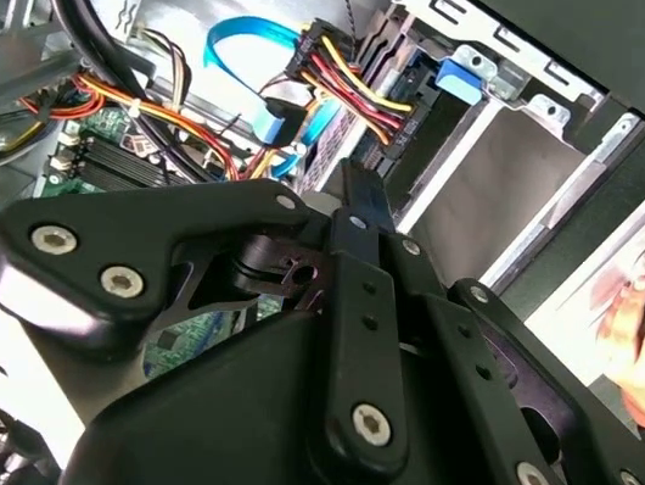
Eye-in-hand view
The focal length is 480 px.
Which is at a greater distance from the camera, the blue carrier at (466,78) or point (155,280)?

blue carrier at (466,78)

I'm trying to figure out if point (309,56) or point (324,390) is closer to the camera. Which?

point (324,390)

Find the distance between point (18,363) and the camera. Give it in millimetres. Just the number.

71

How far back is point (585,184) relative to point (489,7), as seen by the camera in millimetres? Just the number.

34

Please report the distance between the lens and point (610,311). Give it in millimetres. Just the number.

427

